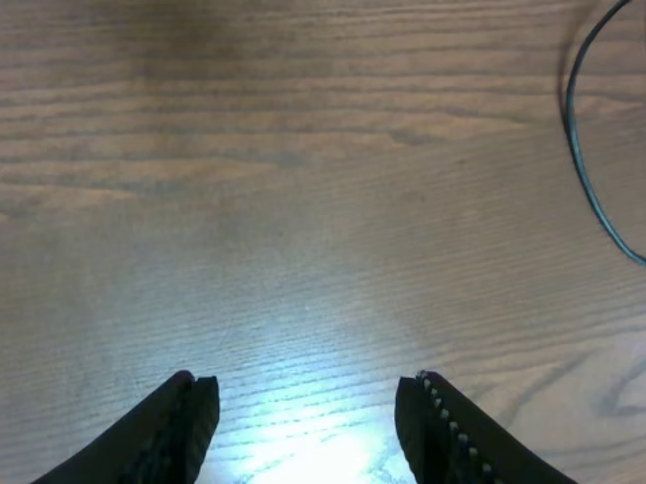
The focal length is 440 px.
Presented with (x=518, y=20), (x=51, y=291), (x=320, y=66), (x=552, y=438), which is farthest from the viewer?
(x=552, y=438)

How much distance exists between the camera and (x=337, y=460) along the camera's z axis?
11.78 inches

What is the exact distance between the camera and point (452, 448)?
76 millimetres

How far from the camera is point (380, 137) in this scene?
0.967 ft

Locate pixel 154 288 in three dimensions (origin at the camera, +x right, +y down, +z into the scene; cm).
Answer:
(-10.4, 2.9, 26.6)

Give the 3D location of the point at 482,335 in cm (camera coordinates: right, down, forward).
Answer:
(11.5, 6.8, 32.0)

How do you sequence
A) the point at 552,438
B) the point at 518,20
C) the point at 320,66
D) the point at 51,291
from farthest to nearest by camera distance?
the point at 552,438 > the point at 518,20 > the point at 320,66 > the point at 51,291

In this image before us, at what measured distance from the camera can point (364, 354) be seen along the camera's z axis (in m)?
0.300

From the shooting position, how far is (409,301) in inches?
12.04

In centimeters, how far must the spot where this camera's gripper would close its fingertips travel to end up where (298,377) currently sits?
20.3

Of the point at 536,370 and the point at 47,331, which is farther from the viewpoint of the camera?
the point at 536,370

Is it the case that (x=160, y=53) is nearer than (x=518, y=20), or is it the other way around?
(x=160, y=53)

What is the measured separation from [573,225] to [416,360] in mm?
159

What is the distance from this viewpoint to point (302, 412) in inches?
11.48

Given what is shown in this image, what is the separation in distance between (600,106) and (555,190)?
0.074 m

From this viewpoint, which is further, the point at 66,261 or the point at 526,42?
the point at 526,42

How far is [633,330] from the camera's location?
352 millimetres

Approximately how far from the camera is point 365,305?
0.299 m

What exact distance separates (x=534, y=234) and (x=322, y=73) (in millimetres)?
193

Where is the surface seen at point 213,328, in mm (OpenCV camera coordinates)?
(-70, 55, 275)

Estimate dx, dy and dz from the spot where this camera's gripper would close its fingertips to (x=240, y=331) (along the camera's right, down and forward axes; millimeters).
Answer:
(-49, 24, 185)

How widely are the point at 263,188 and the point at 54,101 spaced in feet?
0.430

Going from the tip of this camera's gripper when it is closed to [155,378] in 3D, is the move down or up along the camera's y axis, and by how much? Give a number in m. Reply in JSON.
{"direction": "down", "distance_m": 0.051}

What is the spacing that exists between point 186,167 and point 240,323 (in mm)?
104

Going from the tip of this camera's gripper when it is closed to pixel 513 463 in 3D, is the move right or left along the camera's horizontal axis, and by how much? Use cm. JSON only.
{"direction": "right", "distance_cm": 3.0}

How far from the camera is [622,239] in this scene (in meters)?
0.345

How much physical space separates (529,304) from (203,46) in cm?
28.8
